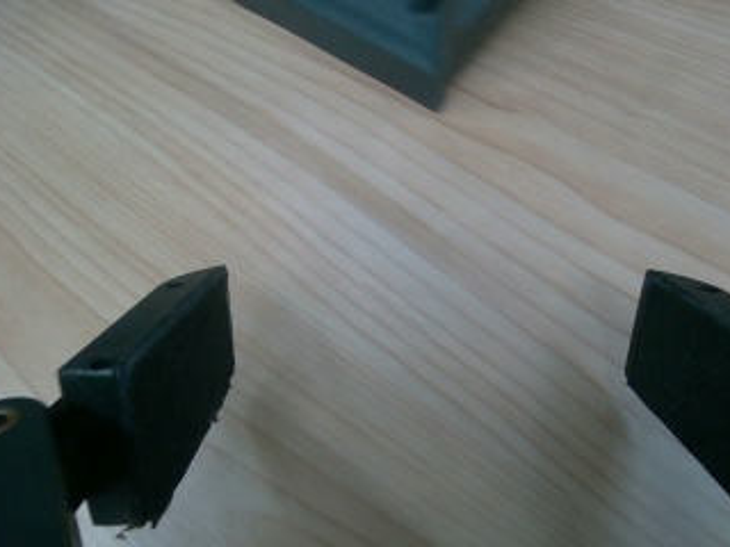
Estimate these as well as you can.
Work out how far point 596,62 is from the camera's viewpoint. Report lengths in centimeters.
15.7 centimeters

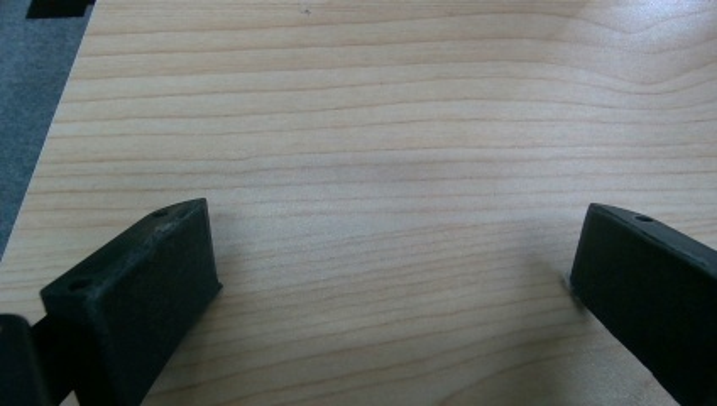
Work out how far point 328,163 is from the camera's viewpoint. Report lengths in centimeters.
11.8 centimeters

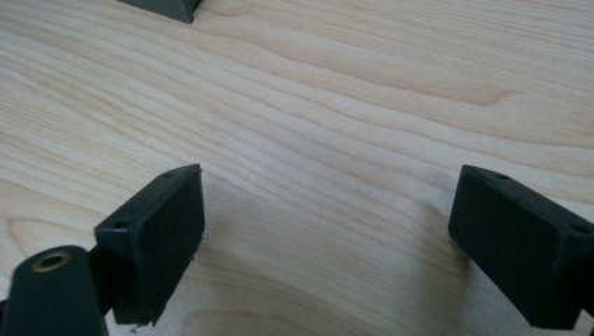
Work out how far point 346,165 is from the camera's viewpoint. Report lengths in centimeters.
11.3 centimeters

